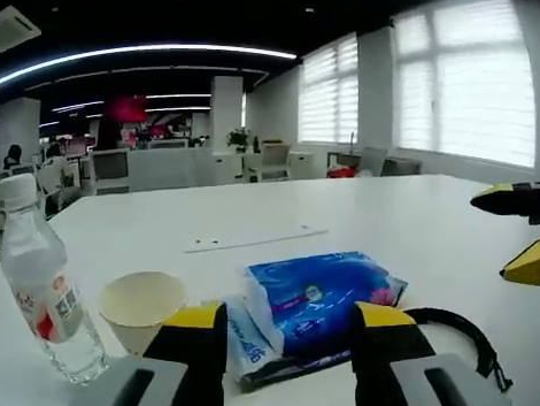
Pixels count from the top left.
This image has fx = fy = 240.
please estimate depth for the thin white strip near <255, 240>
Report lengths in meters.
Roughly 0.473 meters.
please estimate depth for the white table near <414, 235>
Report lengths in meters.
Roughly 0.473 meters.
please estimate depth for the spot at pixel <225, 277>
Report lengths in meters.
Roughly 0.344 meters.
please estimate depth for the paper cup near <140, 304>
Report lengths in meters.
Roughly 0.173 meters.
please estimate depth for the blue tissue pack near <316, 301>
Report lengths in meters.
Roughly 0.204 meters.
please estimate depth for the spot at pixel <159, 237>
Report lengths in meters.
Roughly 0.483 meters.
